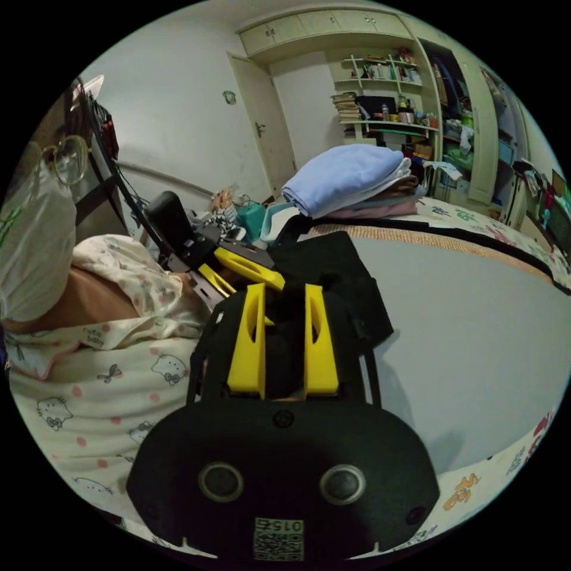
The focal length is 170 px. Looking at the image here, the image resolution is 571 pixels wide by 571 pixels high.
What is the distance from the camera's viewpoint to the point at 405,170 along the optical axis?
53.7 cm

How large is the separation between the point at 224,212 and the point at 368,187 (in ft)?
5.81

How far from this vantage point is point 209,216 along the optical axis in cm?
168.1

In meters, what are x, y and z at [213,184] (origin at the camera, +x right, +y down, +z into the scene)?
(-1.141, -1.743, 2.289)

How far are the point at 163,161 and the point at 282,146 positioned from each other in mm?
3385

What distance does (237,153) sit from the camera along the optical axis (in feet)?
8.19

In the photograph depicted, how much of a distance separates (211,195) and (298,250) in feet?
7.83

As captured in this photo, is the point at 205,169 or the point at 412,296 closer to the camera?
the point at 412,296

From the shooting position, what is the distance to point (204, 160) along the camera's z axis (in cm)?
199.7

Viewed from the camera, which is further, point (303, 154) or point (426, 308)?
point (303, 154)

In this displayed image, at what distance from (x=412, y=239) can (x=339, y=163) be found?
487mm

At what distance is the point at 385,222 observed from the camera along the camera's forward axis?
676mm

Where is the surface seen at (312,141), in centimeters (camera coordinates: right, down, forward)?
(78.5, -413.1, 352.1)

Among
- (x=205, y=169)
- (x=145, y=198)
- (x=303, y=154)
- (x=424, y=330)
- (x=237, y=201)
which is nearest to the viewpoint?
(x=424, y=330)

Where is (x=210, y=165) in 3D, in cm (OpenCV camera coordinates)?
(-116.8, -203.8, 212.1)

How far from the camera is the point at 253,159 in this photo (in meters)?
2.87

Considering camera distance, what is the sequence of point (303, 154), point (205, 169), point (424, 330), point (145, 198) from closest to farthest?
point (424, 330)
point (145, 198)
point (205, 169)
point (303, 154)

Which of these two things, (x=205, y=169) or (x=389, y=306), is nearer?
(x=389, y=306)

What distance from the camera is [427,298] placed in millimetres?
379

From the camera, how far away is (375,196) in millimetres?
650

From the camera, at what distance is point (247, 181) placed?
9.632 ft

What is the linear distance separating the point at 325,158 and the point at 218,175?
240.3cm

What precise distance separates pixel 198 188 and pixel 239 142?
1.50 m
